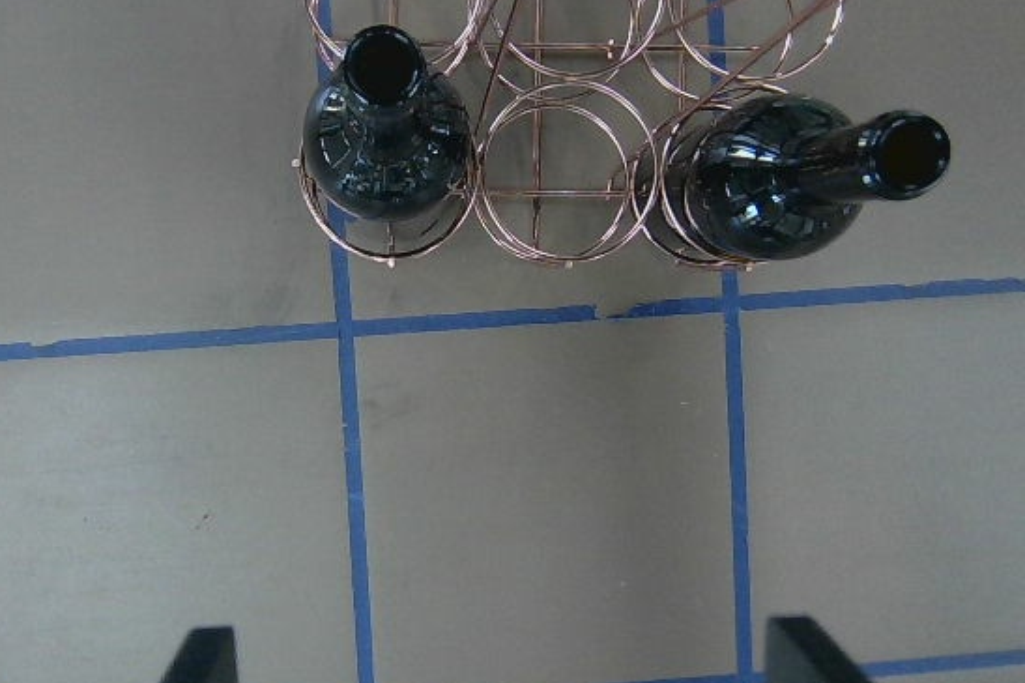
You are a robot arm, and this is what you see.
Seen from the camera, the round lip at <371, 36> lies at a depth of 27.0 centimeters.
Edge to edge, the round lip at <371, 36> spans 2.5 centimeters.
Measured from the camera, the bottle at <386, 135> is 31.6 centimeters away.
The real-world distance between the bottle at <386, 135> and the round lip at <371, 36> is approximately 5.0 centimeters.
